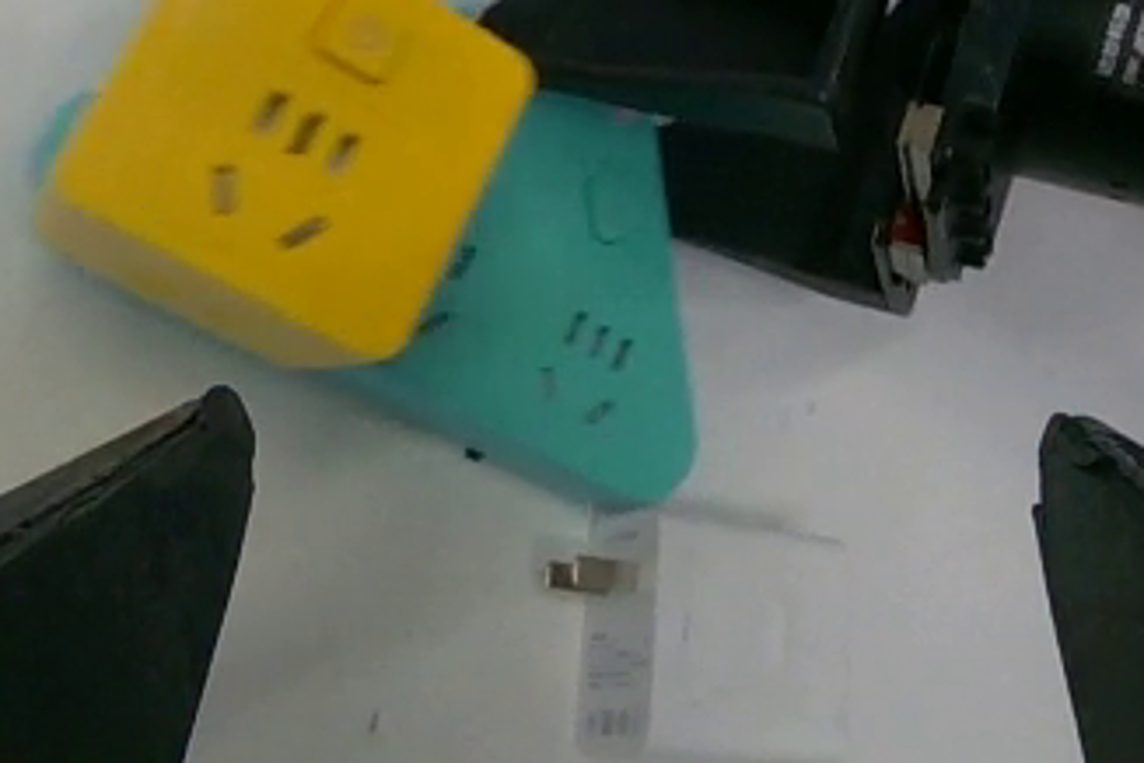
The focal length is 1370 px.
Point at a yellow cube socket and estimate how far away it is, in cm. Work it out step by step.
Pixel: (285, 152)
Opposite edges: (128, 49), (449, 250)
Apparent span = sqrt((449 - 128)**2 + (250 - 49)**2) = 379 px
Physical span ~ 5.7 cm
Depth = focal length * physical span / apparent span = 1370 * 5.7 / 379 = 20.6 cm
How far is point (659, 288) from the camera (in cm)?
31.3
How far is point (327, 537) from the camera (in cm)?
29.1
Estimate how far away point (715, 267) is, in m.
0.370
